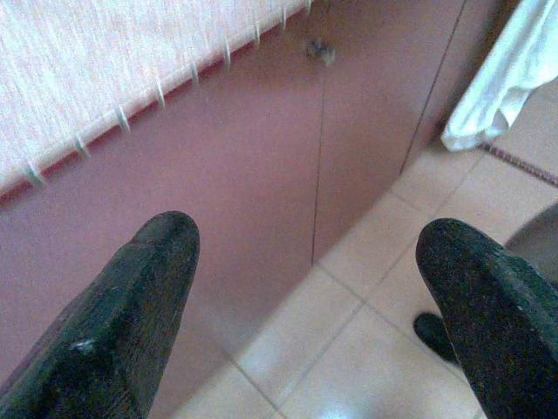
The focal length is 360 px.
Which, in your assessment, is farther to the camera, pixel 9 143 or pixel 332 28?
pixel 332 28

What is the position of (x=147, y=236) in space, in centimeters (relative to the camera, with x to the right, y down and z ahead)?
(-3.1, 0.7, 8.2)

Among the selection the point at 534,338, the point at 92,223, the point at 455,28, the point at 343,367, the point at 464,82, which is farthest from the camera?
the point at 464,82

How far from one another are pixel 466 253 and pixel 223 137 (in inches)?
9.71

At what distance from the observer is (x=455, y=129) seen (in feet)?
2.775

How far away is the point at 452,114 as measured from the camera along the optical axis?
84.8cm

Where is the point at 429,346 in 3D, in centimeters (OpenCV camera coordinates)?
(31.3, 29.2, 72.5)

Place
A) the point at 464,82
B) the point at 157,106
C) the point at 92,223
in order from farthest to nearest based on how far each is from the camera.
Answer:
the point at 464,82, the point at 92,223, the point at 157,106

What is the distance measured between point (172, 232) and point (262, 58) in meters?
0.228

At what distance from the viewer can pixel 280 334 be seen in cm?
75.4

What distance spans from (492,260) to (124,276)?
0.075 metres

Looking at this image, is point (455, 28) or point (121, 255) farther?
point (455, 28)

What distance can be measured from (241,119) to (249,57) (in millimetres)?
54

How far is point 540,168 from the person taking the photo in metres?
0.949

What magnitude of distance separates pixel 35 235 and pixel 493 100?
2.881 ft

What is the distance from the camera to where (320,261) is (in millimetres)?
834

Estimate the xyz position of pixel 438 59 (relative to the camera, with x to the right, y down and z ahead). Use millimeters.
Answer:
(285, -264, 622)

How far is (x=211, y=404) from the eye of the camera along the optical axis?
69.2cm

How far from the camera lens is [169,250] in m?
0.080

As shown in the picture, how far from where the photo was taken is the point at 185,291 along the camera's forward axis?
0.304 ft

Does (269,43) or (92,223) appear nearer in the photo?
(92,223)

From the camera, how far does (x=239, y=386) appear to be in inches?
27.81

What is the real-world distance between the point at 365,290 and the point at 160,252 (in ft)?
2.533
